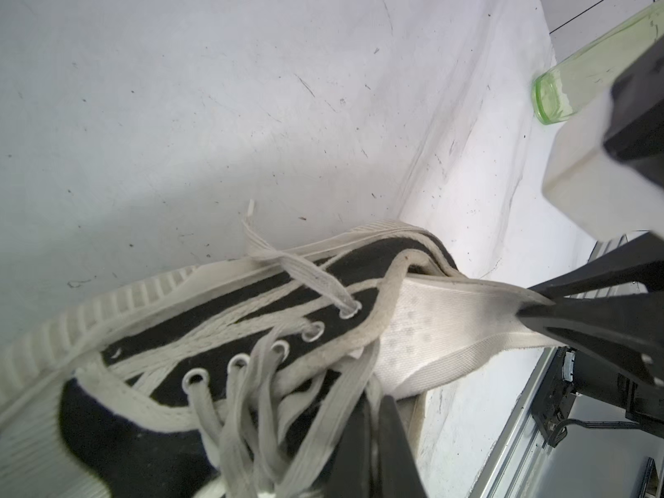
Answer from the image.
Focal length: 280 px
Compute the depth of the point at [138, 461] in camera coordinates. Answer in centimeters. Round it. Format: JSON -> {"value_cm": 10}
What is the distance between the camera and the shoe at [225, 310]? Answer in centimeters. Round it. Format: JSON -> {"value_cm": 11}
Please determine how far apart the table at [174, 108] and the insole at [441, 328] are. Answer in centimeters. Round it. Format: JSON -> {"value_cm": 18}
So which is further, the point at [137, 387] or the insole at [441, 328]? Format: JSON -> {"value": "insole at [441, 328]"}
Is it the point at [113, 108] or the point at [507, 378] that's farther from the camera? Format: JSON -> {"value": "point at [507, 378]"}
Estimate depth: the table at [174, 108]. Answer in centimeters. Round it. Format: JSON -> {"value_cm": 16}
What's the range from the camera to the point at [348, 108]? Answer in centimeters. Round it. Format: JSON -> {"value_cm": 21}
